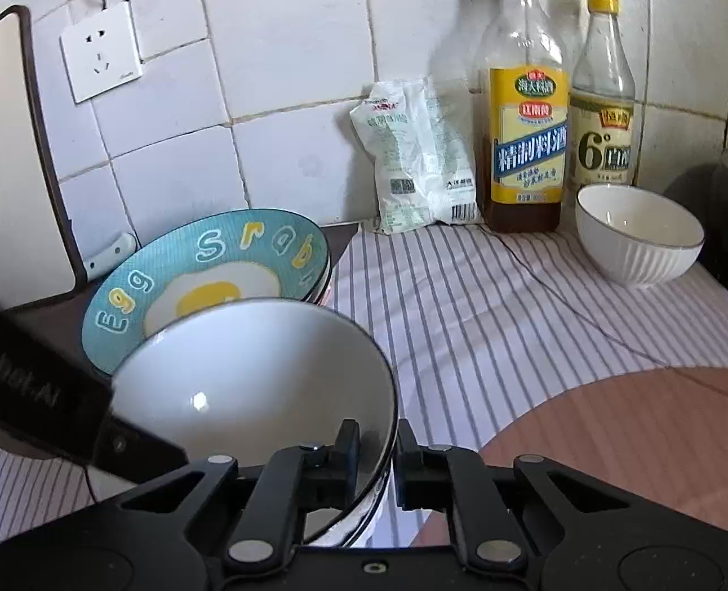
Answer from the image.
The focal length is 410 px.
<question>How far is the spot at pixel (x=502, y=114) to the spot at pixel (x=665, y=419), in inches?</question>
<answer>Around 10.8 in.</answer>
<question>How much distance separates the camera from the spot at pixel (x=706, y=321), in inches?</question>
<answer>It's roughly 10.1 in from the lens.</answer>
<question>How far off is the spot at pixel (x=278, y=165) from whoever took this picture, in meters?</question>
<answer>Looks like 0.421 m.</answer>
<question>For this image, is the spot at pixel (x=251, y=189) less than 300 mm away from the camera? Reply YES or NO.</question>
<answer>NO</answer>
